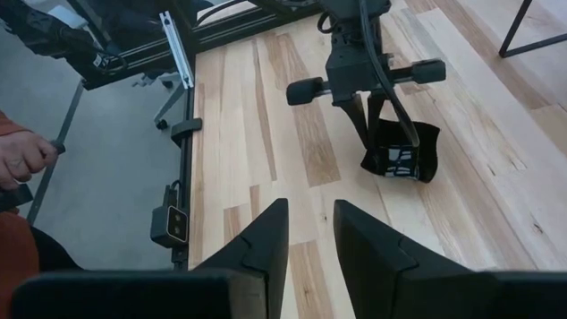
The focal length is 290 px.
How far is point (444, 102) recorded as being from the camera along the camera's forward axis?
0.429 m

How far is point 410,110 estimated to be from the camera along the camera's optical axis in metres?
0.438

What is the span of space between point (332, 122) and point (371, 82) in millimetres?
155

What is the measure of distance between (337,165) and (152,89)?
1983 mm

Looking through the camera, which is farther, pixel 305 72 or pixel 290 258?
pixel 305 72

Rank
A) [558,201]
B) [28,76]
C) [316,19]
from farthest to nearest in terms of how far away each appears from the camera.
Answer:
[28,76] > [316,19] > [558,201]

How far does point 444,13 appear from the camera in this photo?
526 mm

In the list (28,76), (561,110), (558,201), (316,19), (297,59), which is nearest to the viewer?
(558,201)

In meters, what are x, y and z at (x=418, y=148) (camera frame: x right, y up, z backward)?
(0.170, 0.014, -0.365)

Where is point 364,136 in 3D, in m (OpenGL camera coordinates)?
(0.105, 0.030, -0.378)

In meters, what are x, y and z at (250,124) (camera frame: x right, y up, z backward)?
(-0.057, 0.062, -0.510)

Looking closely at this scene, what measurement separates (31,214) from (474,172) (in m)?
2.226

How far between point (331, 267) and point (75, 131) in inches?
90.66

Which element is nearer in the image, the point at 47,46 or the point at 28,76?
the point at 47,46

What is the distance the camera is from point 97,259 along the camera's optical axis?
4.635 ft

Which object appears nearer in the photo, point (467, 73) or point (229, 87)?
point (467, 73)

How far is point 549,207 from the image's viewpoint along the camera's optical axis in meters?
0.322

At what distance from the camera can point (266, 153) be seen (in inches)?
18.35

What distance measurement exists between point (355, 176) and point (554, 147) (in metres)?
0.240

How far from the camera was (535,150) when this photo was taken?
358 millimetres

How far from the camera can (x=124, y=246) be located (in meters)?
1.411

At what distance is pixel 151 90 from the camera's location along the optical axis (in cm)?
204.7

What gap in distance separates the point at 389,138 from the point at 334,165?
0.084m
